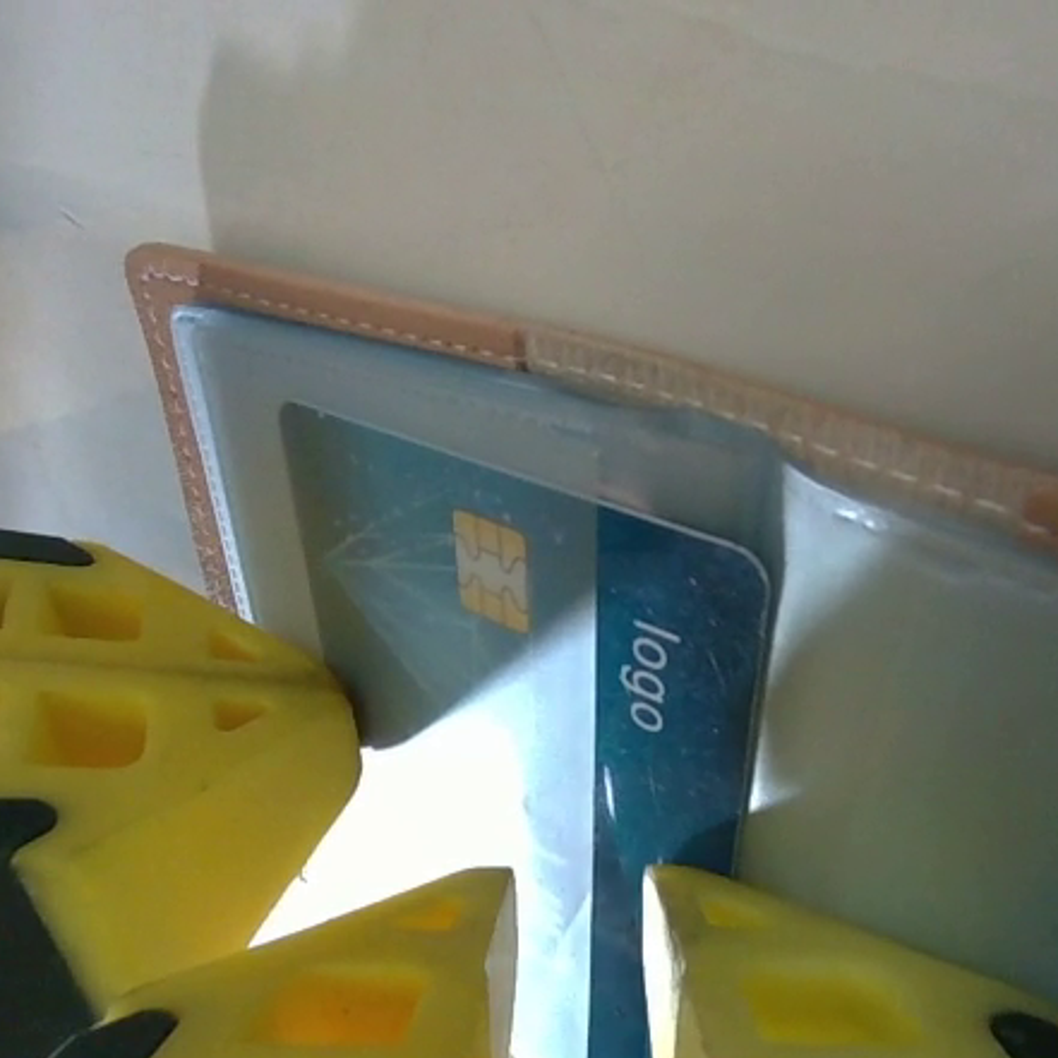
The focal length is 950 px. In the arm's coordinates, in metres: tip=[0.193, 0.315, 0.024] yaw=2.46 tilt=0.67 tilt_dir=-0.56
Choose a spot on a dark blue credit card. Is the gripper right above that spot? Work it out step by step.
Dark blue credit card: at (648, 672)
Going straight down, the gripper lands at: (621, 875)
Gap right in the picture ≈ 0.001 m
Gap up in the picture ≈ 0.027 m
Picture right, in the arm's axes = (cos(yaw), sin(yaw)) = (cos(2.46), sin(2.46)) = (-0.777, 0.630)
Picture up, in the arm's axes = (-sin(yaw), cos(yaw)) = (-0.630, -0.777)
Move = gap right × picture right + gap up × picture up = 0.001 × (-0.777, 0.630) + 0.027 × (-0.630, -0.777) = (-0.018, -0.020) m
New position = tip + move = (0.193, 0.315) + (-0.018, -0.020) = (0.175, 0.295) m
Distance to move = √((-0.018)² + (-0.020)²) = 0.027 m
Lined up (within 0.02 m)? 0.027 ≥ 0.02, so no
